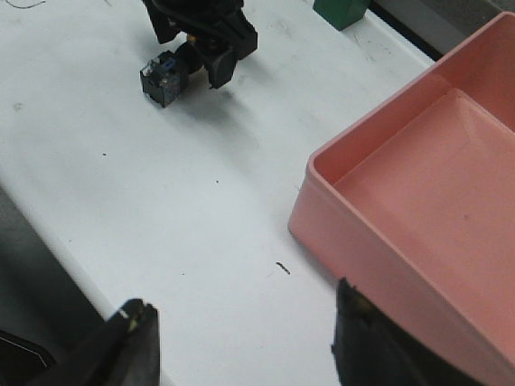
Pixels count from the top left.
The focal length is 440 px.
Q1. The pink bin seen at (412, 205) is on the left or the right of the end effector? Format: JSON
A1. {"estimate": "right"}

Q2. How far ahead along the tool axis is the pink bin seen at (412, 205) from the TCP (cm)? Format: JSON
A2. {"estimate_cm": 31.1}

